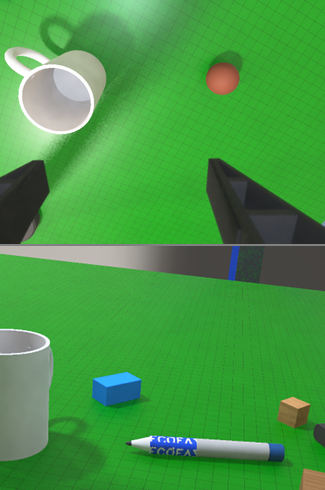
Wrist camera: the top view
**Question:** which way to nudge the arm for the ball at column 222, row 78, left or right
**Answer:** Right

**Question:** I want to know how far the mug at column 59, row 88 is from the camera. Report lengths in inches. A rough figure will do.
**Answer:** 13 inches

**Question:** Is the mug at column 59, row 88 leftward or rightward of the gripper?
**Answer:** Left

